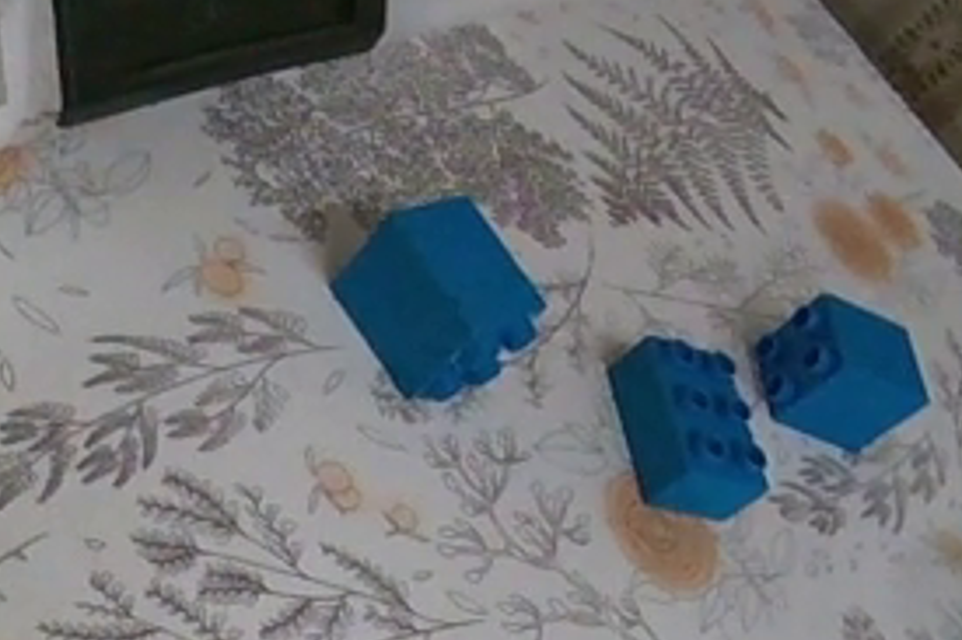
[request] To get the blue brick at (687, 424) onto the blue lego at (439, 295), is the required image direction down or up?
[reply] up
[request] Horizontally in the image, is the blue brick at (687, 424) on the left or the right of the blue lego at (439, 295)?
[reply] right
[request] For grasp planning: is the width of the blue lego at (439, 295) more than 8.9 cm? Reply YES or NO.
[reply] NO
